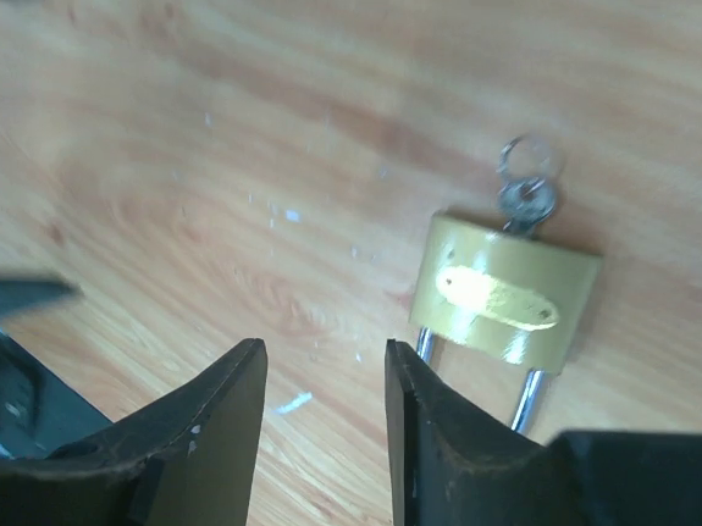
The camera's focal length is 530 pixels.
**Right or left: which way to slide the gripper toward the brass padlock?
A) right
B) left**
A) right

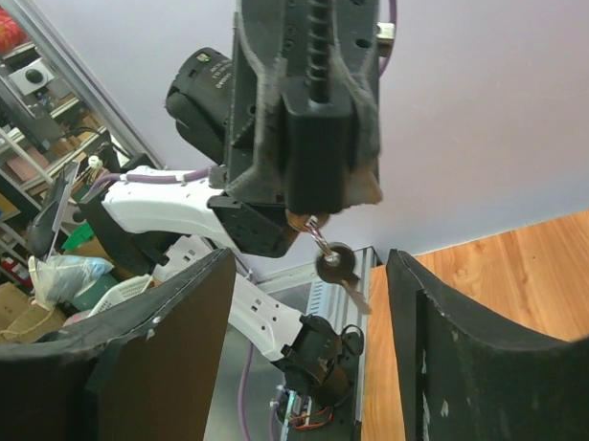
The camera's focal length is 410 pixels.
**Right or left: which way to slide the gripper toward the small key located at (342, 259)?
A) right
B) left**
A) right

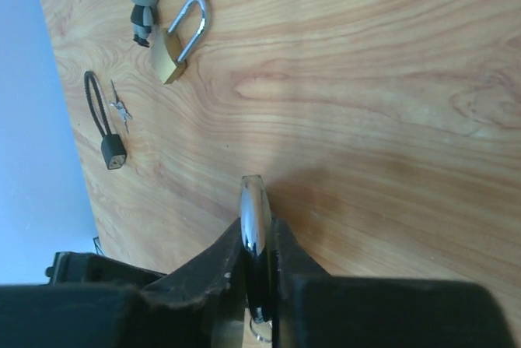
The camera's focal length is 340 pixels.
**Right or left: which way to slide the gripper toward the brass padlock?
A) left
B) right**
A) left

